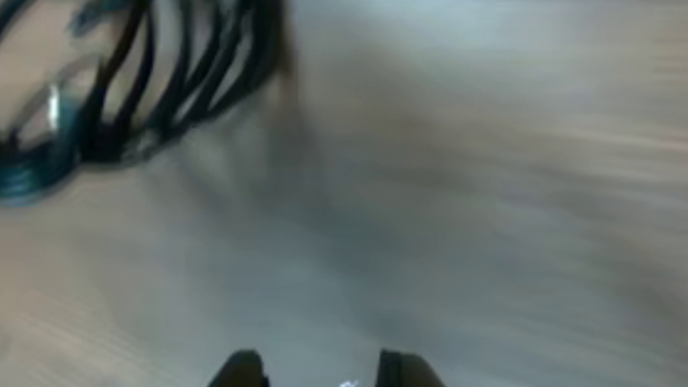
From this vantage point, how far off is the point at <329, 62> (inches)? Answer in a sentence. Its depth is about 12.3 inches.
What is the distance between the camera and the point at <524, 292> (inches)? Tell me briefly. About 11.0 inches from the camera.
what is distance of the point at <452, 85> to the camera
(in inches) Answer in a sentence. It's 11.1 inches away.
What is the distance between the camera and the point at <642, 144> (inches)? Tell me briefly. 9.6 inches from the camera.
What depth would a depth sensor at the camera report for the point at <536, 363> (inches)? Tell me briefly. Maybe 11.1 inches.
